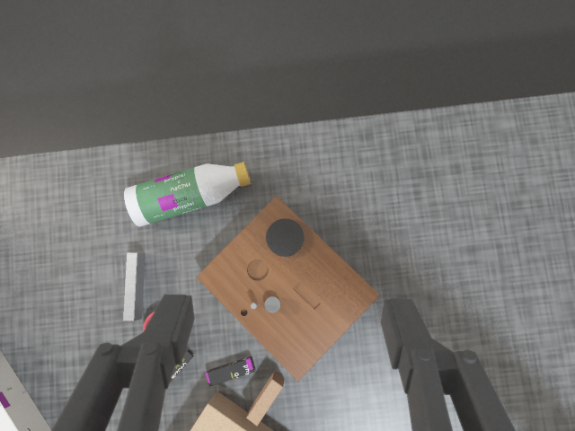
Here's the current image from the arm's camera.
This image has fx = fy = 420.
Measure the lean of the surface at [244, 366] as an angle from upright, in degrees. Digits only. 89
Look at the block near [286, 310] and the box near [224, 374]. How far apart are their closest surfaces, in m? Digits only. 0.027
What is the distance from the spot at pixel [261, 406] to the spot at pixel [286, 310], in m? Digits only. 0.114
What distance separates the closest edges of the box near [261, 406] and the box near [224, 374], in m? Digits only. 0.021
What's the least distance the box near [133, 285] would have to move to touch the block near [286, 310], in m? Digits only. 0.080
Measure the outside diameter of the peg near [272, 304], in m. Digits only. 0.018
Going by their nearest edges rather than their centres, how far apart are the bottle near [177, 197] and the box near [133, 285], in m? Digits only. 0.033
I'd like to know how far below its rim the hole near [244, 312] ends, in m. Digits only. 0.009
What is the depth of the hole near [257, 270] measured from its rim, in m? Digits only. 0.006
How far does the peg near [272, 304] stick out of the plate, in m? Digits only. 0.013
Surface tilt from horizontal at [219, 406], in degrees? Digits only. 89
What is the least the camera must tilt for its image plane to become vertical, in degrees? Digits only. 82
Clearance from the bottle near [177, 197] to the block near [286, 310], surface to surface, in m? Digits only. 0.038
